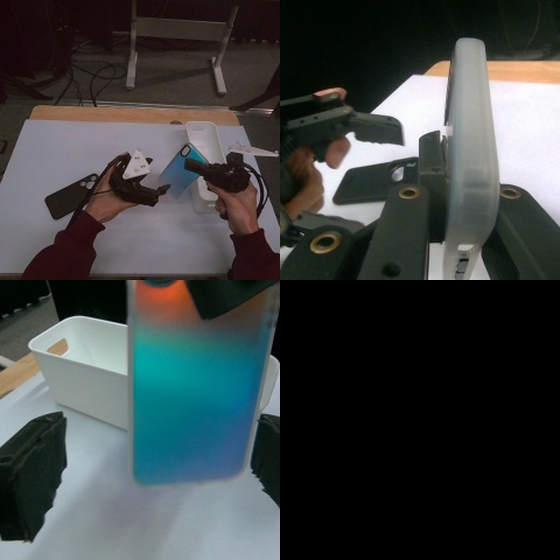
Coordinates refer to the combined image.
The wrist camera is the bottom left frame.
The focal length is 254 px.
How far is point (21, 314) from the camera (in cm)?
219.2
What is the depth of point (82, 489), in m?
0.273
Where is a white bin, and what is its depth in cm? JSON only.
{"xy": [82, 368], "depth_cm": 27.9}
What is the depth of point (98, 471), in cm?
28.8
